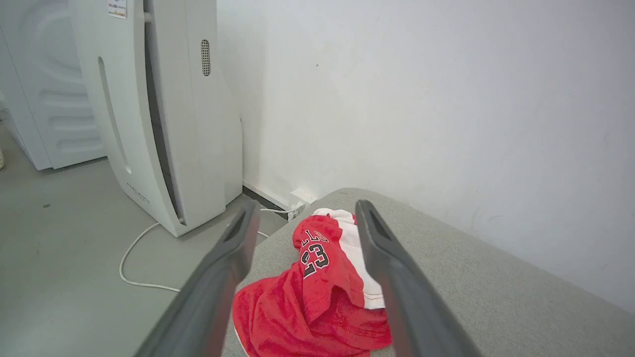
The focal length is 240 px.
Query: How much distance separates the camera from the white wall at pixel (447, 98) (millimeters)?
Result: 543
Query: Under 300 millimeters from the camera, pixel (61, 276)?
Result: no
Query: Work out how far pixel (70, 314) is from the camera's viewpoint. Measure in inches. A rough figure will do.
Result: 23
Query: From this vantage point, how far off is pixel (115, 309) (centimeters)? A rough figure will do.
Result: 63
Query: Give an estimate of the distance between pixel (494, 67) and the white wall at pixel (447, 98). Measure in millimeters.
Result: 102
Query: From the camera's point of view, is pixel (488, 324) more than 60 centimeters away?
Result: no
